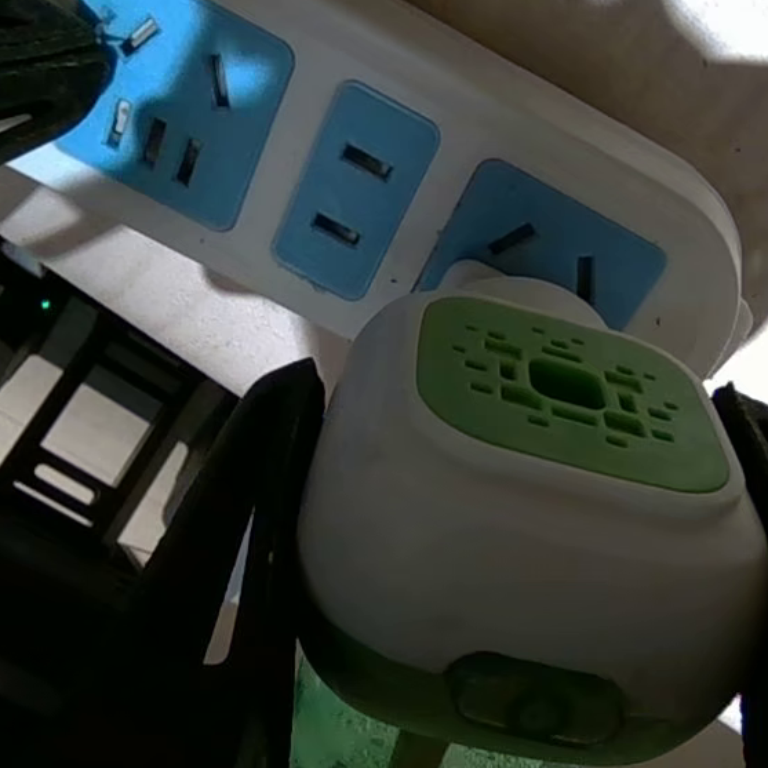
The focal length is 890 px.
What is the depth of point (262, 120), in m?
0.160
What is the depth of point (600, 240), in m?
0.161
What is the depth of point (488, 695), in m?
0.081
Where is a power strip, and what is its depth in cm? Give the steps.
Location: (317, 142)
Edges: (104, 32), (735, 346)
Apparent size = sqrt((735 - 104)^2 + (346 - 32)^2) = 705 px
Real size ≈ 12.9 cm
Depth = focal length * real size / apparent size = 890 * 12.9 / 705 = 16.3 cm
